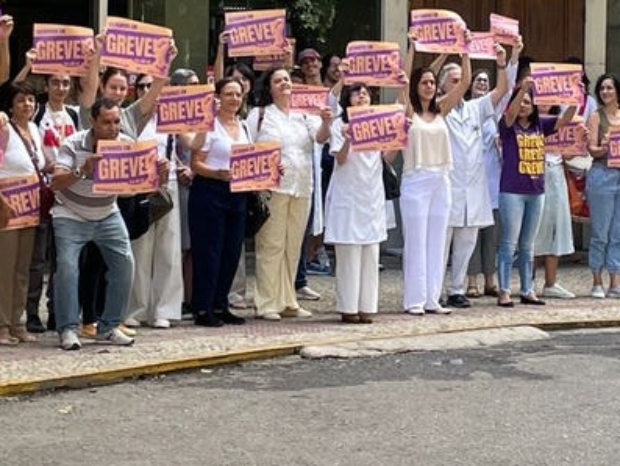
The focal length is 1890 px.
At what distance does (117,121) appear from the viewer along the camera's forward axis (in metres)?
12.5

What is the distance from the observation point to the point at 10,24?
12.1 meters

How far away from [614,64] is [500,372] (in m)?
9.76

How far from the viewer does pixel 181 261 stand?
13.8 meters

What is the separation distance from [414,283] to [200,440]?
544 cm

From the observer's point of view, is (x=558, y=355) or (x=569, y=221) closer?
(x=558, y=355)

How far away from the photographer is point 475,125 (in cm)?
1473

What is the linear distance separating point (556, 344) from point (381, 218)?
1847 millimetres

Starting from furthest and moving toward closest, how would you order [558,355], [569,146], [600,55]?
[600,55] > [569,146] > [558,355]

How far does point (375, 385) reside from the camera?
10919mm

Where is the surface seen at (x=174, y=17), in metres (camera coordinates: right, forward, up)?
(-1.32, 18.42, 2.10)

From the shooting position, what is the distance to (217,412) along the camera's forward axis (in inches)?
394

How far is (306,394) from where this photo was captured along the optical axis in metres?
10.6

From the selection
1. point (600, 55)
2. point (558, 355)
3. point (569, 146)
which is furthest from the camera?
point (600, 55)

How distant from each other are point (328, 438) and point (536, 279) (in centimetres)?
854

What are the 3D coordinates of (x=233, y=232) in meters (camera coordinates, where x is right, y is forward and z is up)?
(-0.55, 13.62, 0.01)

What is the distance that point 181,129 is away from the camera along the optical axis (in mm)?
13098

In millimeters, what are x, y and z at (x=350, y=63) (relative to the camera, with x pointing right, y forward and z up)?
(307, 14210, 1280)

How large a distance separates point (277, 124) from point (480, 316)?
2.13 meters

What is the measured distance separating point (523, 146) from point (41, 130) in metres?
4.11

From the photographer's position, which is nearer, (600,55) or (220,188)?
(220,188)

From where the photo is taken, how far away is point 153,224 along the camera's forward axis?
13.2 m

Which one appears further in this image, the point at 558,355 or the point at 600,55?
the point at 600,55
